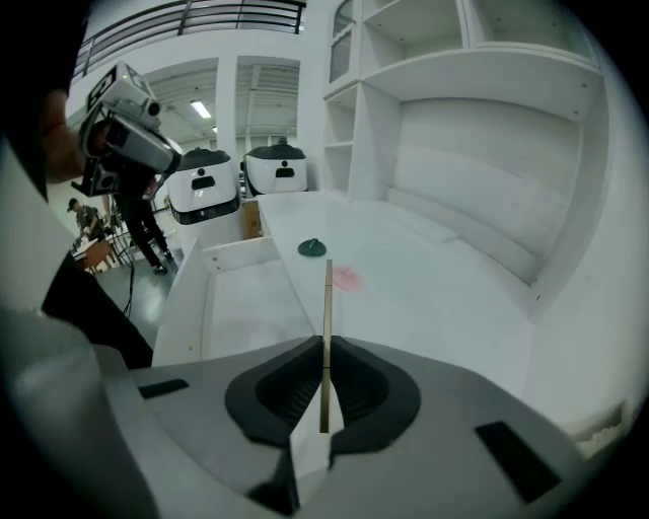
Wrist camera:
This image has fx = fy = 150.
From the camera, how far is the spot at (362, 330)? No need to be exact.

7 in

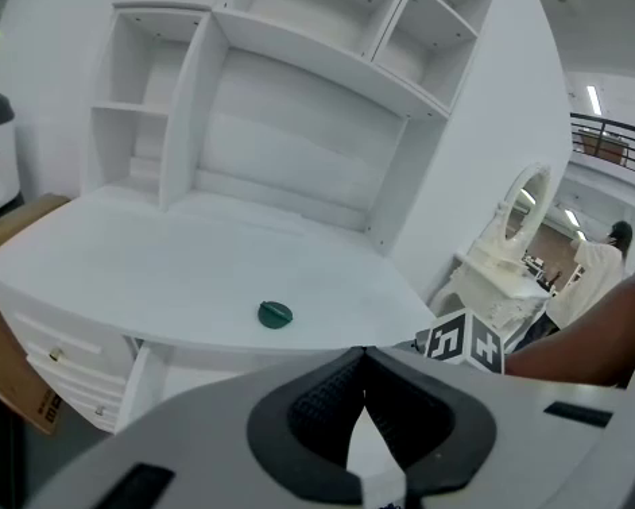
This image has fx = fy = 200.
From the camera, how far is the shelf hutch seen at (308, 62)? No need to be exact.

19 in

